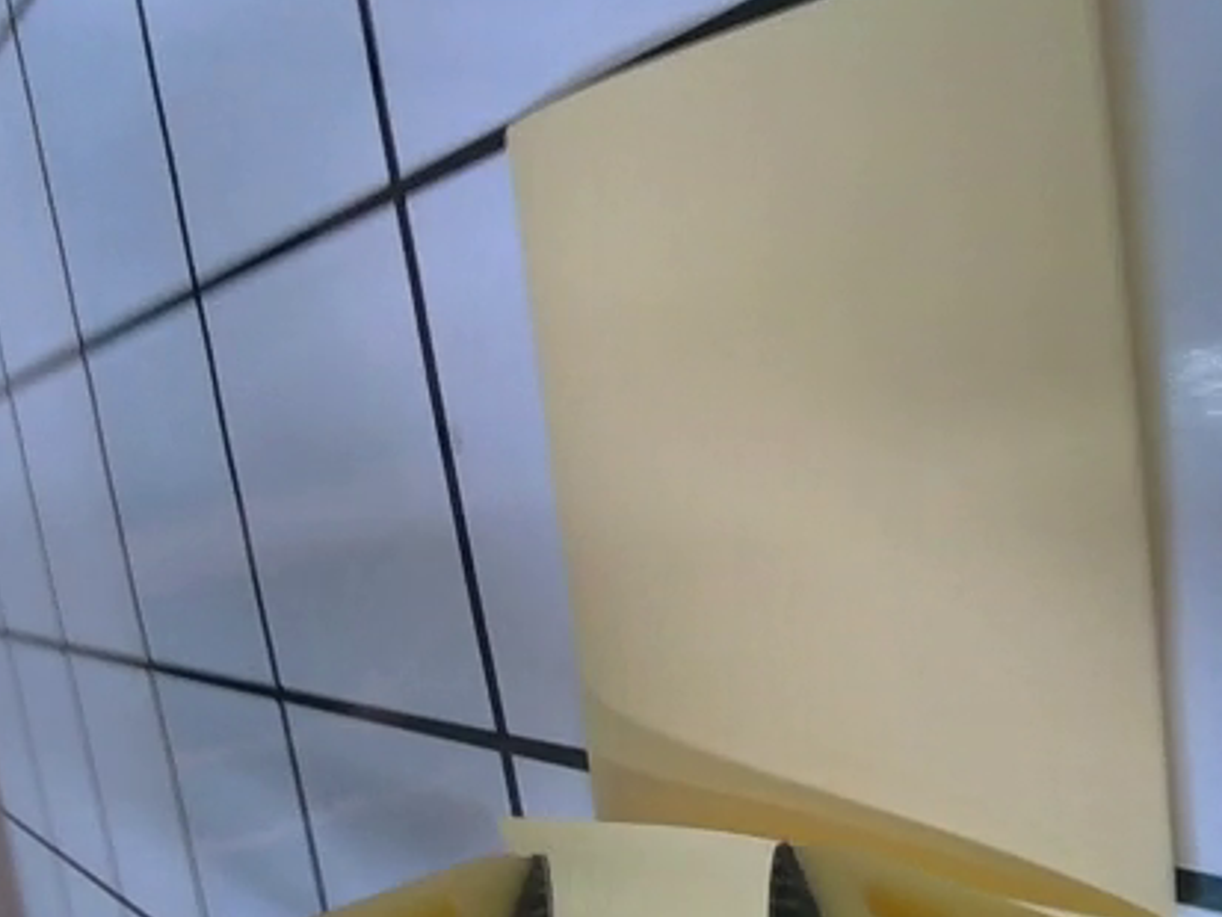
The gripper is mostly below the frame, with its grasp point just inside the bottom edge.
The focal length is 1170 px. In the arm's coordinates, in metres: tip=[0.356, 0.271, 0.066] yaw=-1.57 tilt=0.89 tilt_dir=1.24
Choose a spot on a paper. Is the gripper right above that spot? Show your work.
Paper: pixel (877, 412)
Going straight down, the gripper lands at: (1035, 721)
Offset right in the picture: about -0.021 m
Offset up in the picture: about 0.032 m
Picture right, in the arm's axes = (cos(yaw), sin(yaw)) = (cos(-1.57), sin(-1.57)) = (0.001, -1.000)
Picture up, in the arm's axes = (-sin(yaw), cos(yaw)) = (1.000, 0.001)
Move = offset right * picture right + offset up * picture up = -0.021 * (0.001, -1.000) + 0.032 * (1.000, 0.001) = (0.032, 0.021) m
New position = tip + move = (0.356, 0.271) + (0.032, 0.021) = (0.388, 0.292) m
Distance to move = sqrt(0.032^2 + 0.021^2) = 0.038 m
Lined up (within 0.02 m)? 0.038 >= 0.02, so no
